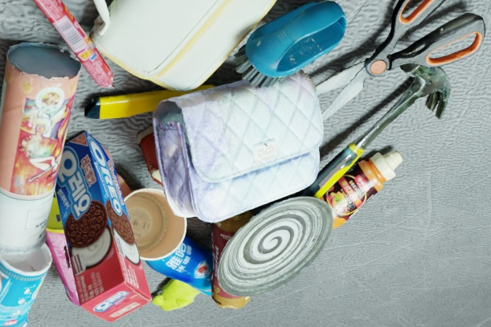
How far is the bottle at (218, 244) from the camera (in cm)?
101.5
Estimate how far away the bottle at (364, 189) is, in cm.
103.6
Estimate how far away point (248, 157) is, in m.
0.749
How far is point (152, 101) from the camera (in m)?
0.798
